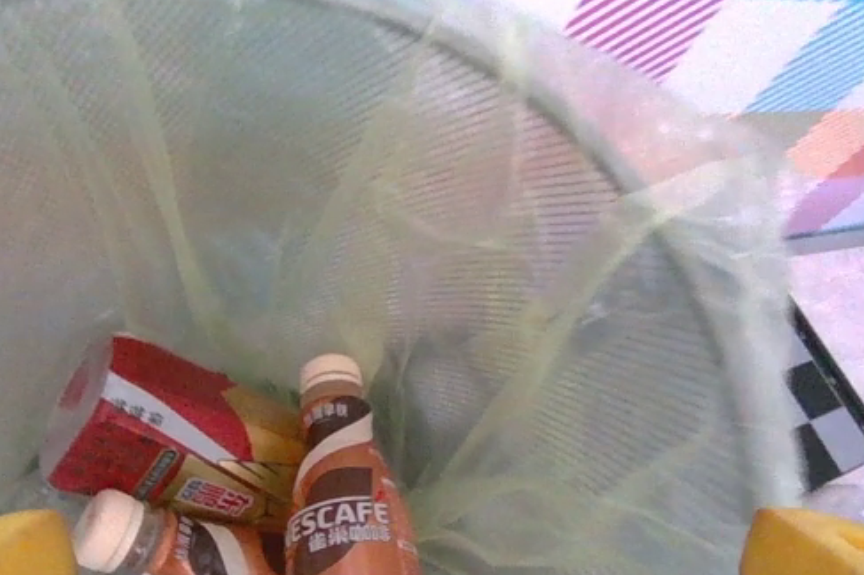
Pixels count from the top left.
Query: In the photo, compared with the bin at (554, 212), is the brown Nescafe bottle down or up?
Result: Down
Query: Taking the bin at (554, 212) as reference, does the brown Nescafe bottle lie to the right or left of it in the picture?
Result: Left
